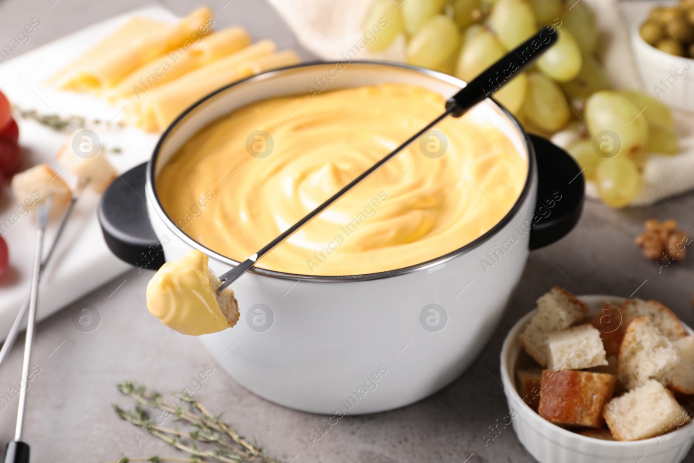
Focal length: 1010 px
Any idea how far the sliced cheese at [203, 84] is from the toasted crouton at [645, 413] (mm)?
about 353 millimetres
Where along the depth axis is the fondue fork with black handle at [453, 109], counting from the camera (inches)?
about 18.1 inches
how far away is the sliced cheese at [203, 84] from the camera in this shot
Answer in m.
about 0.643 metres
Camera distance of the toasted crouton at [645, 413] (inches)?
about 16.5 inches
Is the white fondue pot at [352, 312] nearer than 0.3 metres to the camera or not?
no
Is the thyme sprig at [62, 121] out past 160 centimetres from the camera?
no
